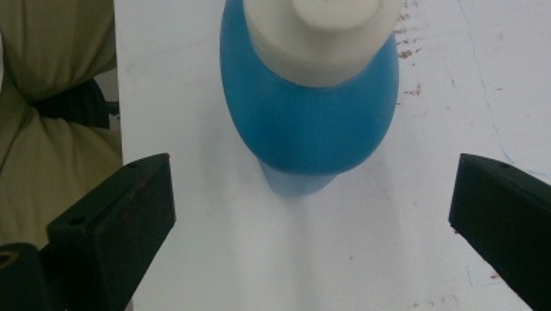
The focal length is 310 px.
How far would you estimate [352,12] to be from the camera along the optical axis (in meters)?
0.050

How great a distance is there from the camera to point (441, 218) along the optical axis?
0.778 feet

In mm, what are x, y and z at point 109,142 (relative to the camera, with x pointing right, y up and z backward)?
(-208, 16, -395)

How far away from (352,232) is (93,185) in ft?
0.957

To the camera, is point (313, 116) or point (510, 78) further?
point (510, 78)

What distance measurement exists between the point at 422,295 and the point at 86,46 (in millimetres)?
477

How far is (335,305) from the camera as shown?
229 mm

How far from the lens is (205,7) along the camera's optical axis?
0.266 metres

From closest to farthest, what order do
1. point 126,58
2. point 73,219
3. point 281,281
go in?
point 73,219 → point 281,281 → point 126,58

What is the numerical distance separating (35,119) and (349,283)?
415 millimetres

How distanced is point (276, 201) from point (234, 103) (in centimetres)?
16.3

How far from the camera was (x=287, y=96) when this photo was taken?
2.94 inches

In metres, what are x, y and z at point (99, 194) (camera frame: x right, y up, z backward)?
(-0.040, -0.009, -0.072)

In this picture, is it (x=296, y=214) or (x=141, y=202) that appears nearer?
(x=141, y=202)

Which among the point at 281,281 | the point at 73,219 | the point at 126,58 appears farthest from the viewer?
the point at 126,58

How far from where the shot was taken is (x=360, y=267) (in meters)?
0.233

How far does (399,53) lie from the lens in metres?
0.258

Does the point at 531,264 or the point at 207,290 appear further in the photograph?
the point at 207,290

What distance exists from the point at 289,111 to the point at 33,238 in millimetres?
388

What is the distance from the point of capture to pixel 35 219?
1.125 feet

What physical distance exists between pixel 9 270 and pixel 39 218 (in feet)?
1.192

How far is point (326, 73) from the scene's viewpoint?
64mm

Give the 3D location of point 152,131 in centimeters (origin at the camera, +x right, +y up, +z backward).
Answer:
(-9.8, 2.0, -25.1)
